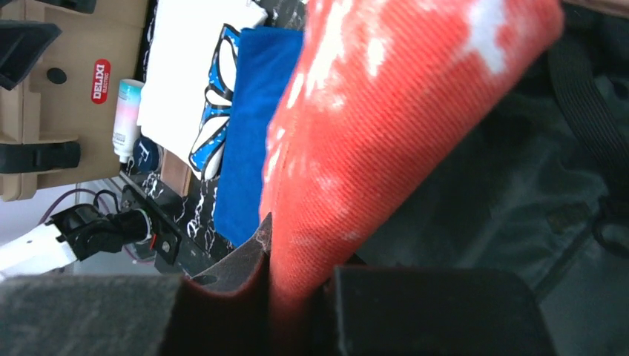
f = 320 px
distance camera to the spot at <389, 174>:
7.2 centimetres.
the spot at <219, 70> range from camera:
42.9 centimetres.
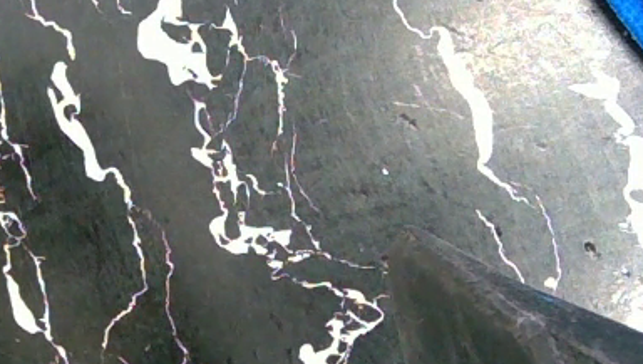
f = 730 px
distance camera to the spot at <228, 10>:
27.0 centimetres.
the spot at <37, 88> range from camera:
28.7 centimetres.
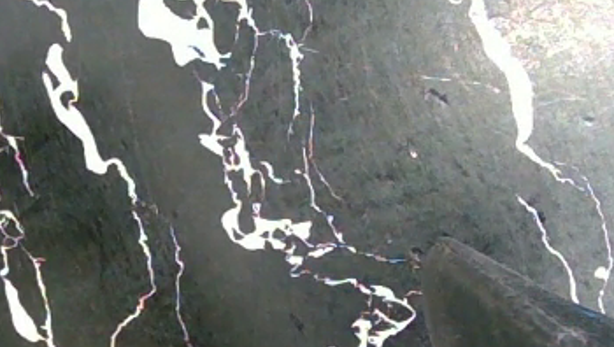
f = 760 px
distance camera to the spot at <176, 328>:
26.9 centimetres.
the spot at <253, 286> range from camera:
26.1 centimetres.
